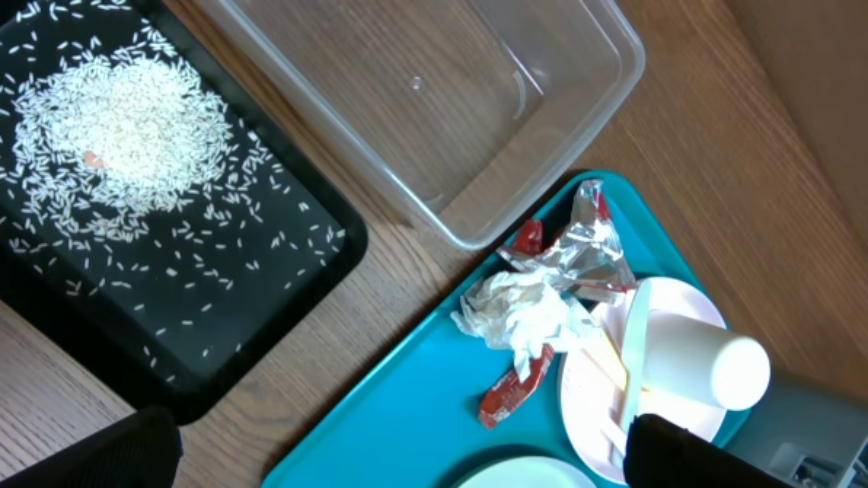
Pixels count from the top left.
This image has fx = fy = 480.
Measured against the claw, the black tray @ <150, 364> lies left.
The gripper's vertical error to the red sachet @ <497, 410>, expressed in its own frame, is 20.1 centimeters down.
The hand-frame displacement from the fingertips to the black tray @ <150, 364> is 17.4 centimeters to the left, 13.4 centimeters down and 19.0 centimeters forward.
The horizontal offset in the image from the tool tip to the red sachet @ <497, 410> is 7.6 centimeters to the right.
